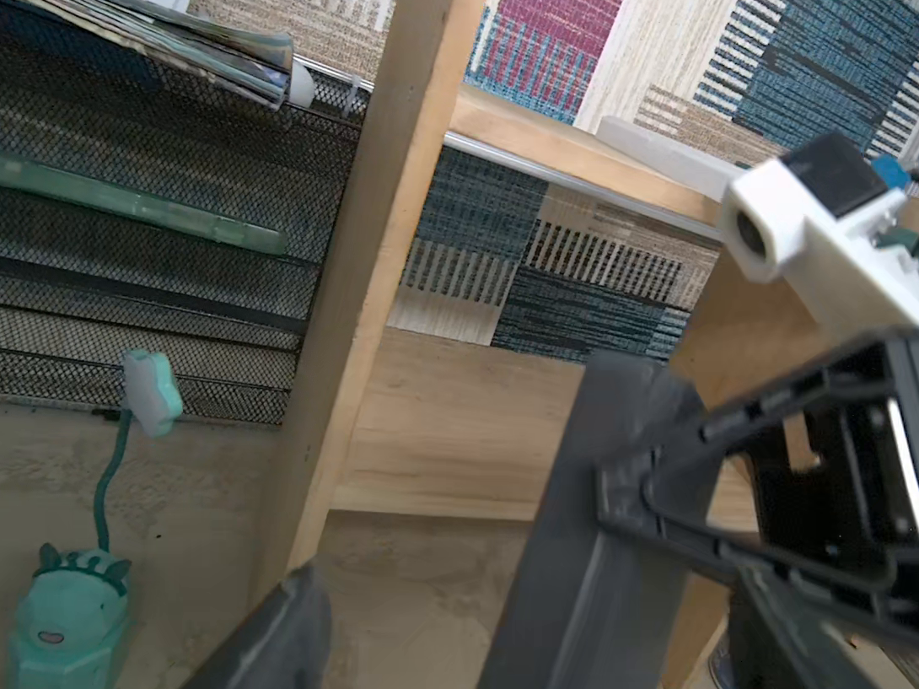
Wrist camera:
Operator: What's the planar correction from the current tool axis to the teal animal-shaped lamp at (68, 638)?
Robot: 278 millimetres left / 246 millimetres down.
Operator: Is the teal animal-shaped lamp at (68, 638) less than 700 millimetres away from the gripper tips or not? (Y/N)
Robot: Y.
